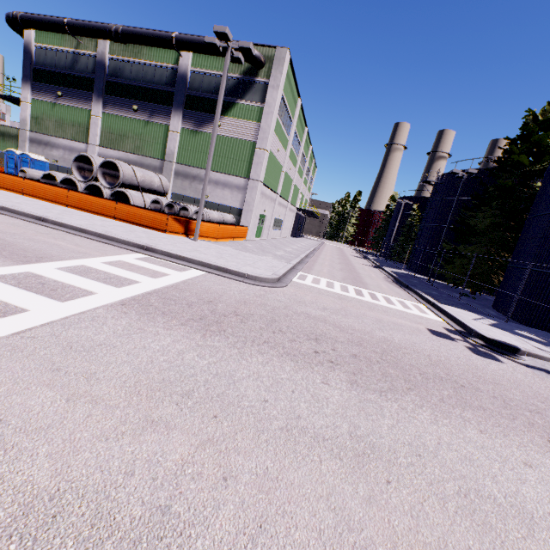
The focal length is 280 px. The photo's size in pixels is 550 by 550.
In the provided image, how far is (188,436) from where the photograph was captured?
115 inches

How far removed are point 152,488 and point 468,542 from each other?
2.89 m

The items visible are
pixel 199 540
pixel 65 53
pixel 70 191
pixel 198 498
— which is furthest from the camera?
pixel 65 53

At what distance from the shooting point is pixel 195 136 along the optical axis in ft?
77.9

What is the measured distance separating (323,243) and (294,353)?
52.3 meters

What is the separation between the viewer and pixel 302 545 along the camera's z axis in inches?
85.8

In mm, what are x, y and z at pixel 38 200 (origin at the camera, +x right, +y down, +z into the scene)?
(-14205, -4460, 16500)

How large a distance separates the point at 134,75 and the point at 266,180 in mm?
14579

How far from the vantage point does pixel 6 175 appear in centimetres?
1712

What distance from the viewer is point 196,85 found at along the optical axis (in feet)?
76.2

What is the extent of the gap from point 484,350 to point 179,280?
32.0ft

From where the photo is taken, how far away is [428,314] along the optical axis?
11.9 metres

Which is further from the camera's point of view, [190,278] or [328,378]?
[190,278]

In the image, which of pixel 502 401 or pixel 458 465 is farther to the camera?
pixel 502 401

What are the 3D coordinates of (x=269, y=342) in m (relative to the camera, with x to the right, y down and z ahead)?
(-0.11, 1.38, 5.61)

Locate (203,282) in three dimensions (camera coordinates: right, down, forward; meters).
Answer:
(-2.28, 0.23, 8.73)

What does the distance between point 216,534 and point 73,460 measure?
1397mm

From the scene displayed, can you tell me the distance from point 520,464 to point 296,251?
2543 centimetres

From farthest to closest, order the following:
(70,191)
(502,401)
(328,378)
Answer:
(70,191) → (502,401) → (328,378)

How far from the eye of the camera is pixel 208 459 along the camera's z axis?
272 centimetres

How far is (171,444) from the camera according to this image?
279 centimetres

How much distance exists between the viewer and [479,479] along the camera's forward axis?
10.9 ft

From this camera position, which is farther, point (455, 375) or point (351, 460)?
point (455, 375)
